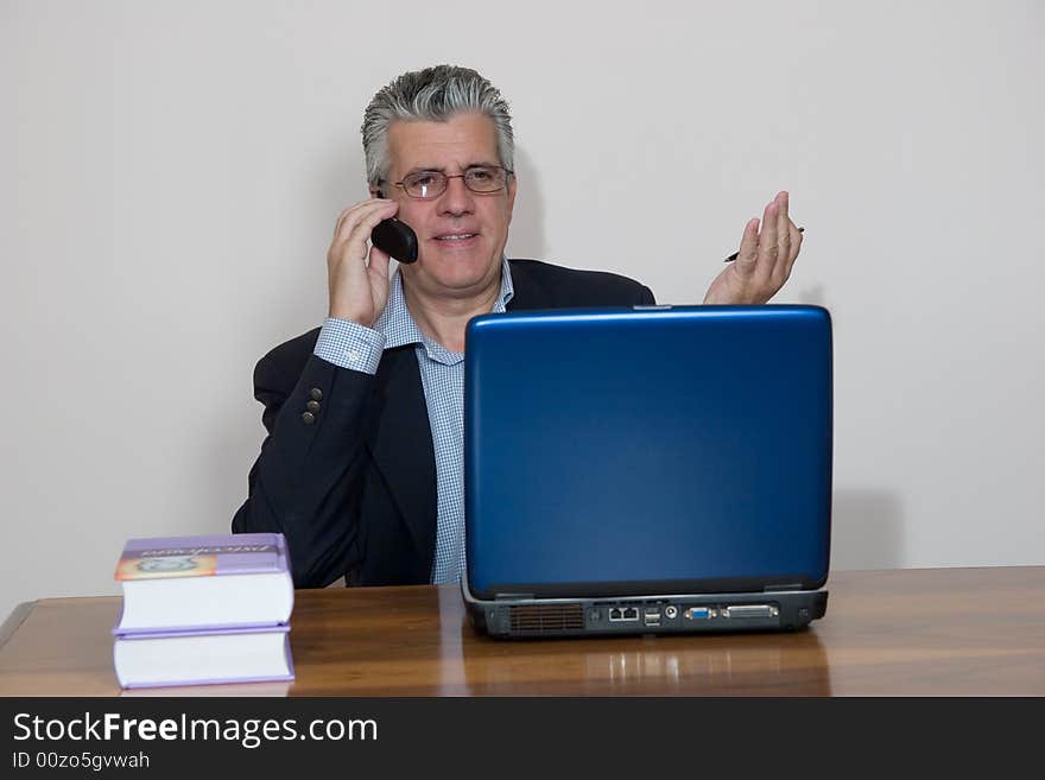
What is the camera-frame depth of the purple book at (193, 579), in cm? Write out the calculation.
Edges: (114, 579), (290, 569)
Actual size across the view: about 18.3 cm
Apparent size = sqrt((290 - 114)^2 + (579 - 569)^2) = 176 px
Focal length: about 1360 px
Distance = focal length * actual size / apparent size = 1360 * 18.3 / 176 = 141.4 cm
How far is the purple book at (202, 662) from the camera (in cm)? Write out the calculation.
Edges: (113, 665), (292, 654)
Actual size across the view: about 18.7 cm
Apparent size = sqrt((292 - 113)^2 + (665 - 654)^2) = 179 px
Distance = focal length * actual size / apparent size = 1360 * 18.7 / 179 = 142.1 cm
